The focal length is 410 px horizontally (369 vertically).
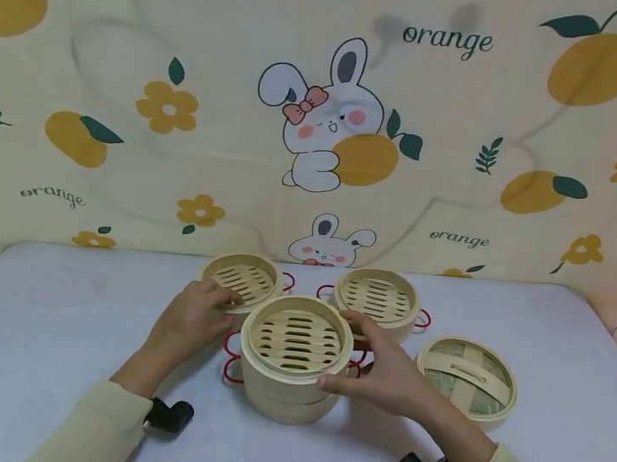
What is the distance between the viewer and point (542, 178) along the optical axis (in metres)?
0.553

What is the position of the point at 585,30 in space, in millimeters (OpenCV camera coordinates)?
(280, -226, 403)

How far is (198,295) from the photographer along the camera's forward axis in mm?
518

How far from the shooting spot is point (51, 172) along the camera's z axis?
57.9 centimetres

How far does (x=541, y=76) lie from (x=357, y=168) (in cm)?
23.9

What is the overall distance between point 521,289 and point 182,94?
64.6cm

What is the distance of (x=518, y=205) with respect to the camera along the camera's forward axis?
1.927ft

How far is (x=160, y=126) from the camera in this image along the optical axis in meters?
0.495

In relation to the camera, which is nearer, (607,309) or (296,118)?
(296,118)

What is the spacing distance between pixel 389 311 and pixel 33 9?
587 mm

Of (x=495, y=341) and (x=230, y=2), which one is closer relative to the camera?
(x=230, y=2)

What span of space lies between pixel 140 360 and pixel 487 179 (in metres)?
0.500

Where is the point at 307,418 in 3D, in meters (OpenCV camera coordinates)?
(-0.001, 0.244, 0.492)

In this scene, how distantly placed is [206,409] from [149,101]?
0.408m

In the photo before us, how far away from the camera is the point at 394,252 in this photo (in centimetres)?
69.3

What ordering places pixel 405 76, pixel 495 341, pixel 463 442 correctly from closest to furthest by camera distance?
pixel 463 442
pixel 405 76
pixel 495 341

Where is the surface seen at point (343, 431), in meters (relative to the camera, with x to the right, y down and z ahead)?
(0.042, 0.268, 0.504)

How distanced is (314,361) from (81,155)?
1.378 ft

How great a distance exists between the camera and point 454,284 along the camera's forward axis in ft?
2.363

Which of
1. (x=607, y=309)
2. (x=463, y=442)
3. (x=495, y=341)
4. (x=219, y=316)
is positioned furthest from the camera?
(x=607, y=309)

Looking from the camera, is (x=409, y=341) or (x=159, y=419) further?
(x=409, y=341)

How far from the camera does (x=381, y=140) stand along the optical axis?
510 mm

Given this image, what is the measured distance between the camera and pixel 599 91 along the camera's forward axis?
0.452 metres
